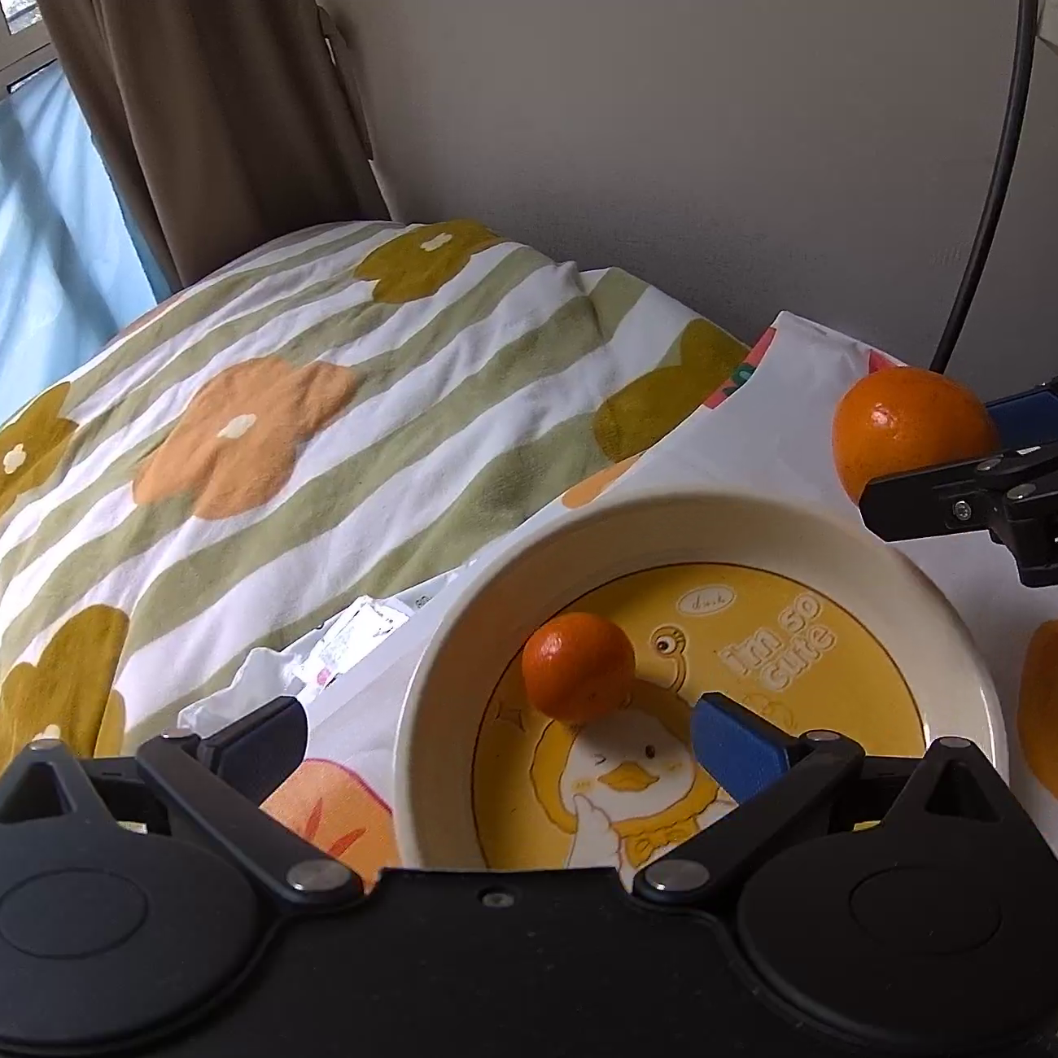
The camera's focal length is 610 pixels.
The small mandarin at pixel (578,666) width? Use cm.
3.8 cm

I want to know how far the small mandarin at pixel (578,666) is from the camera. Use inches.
7.4 in

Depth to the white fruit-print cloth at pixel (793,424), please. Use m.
0.284 m

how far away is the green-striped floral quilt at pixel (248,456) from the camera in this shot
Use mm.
626 mm

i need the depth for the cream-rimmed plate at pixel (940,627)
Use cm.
17.5 cm

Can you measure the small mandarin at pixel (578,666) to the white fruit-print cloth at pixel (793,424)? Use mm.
191 mm

